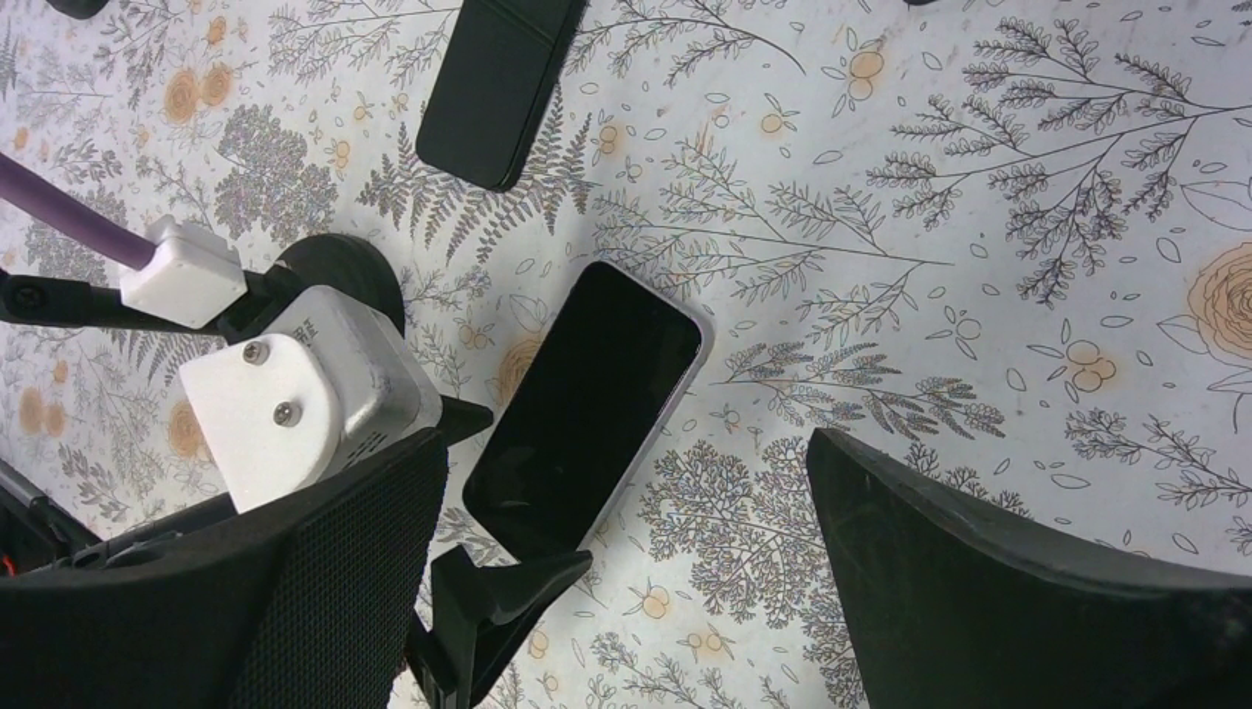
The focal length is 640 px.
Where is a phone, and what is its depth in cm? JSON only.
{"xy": [619, 358], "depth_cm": 28.9}
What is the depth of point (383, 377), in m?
0.142
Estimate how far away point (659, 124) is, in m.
0.294
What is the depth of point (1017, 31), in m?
0.233
